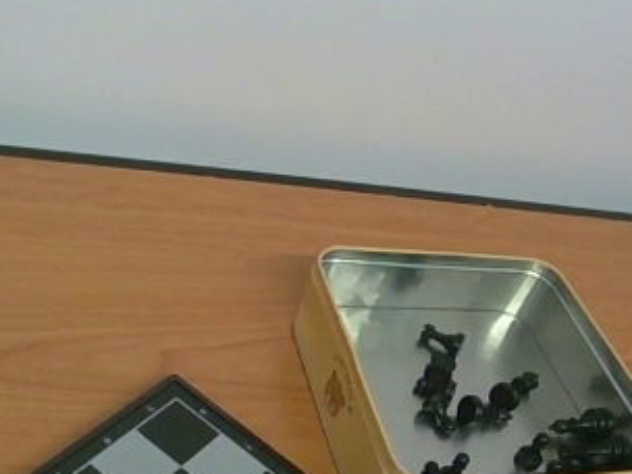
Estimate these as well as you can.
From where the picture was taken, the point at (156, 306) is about 508 mm away.
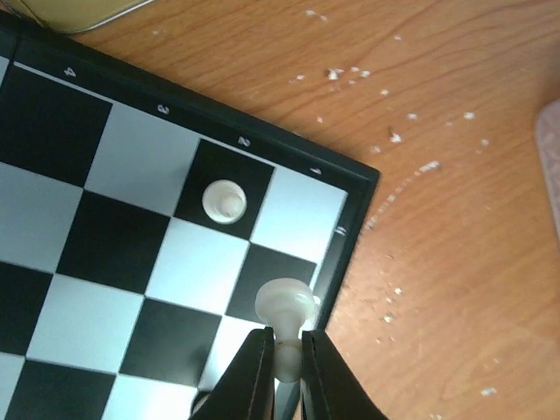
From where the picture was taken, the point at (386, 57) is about 177 mm away.
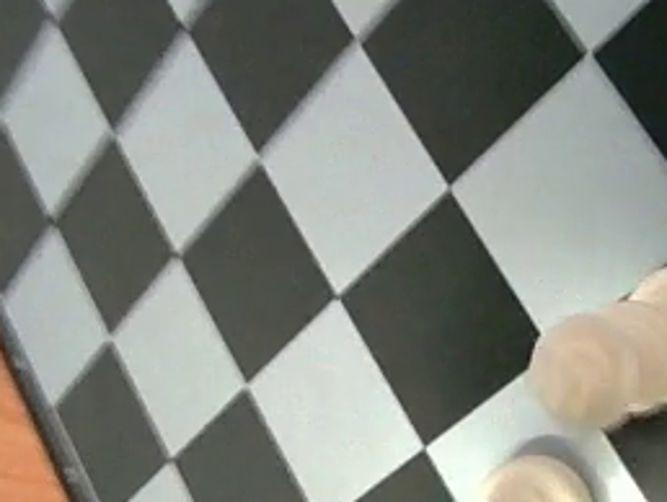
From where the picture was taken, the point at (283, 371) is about 194 mm away.
